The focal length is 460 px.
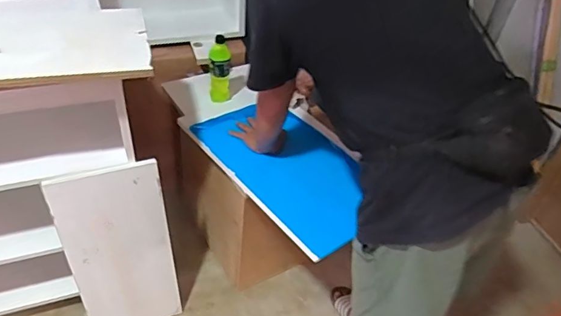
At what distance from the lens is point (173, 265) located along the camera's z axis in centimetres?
143.8

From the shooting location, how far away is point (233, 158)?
51.46 inches

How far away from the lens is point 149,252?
4.511 feet

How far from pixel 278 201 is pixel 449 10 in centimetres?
61.2

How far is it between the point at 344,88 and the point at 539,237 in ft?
5.216

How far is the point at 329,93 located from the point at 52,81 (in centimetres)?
59.9

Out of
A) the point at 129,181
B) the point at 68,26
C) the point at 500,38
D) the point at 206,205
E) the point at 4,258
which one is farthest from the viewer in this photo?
the point at 500,38

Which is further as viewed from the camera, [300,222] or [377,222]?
[300,222]

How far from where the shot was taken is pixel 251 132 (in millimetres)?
1382

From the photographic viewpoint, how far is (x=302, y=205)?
1.227m

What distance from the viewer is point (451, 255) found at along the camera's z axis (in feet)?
2.712

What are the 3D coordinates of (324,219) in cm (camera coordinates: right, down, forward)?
(11.5, 16.5, 120.0)

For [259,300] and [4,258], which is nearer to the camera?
[4,258]

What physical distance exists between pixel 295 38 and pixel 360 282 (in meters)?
0.544

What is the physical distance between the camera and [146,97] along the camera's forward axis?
1704 mm

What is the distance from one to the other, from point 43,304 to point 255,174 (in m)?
0.934

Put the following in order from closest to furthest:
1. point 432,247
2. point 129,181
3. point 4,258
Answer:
point 432,247 < point 129,181 < point 4,258

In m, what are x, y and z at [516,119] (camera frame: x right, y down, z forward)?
(0.391, -0.062, 0.776)

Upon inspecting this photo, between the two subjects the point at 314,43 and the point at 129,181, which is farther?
the point at 129,181

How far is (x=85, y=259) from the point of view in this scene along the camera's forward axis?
129.4 centimetres

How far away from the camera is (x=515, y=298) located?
174.9 cm

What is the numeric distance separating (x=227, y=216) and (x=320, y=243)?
493mm

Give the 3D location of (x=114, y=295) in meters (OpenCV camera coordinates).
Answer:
(-0.520, 0.432, 1.398)
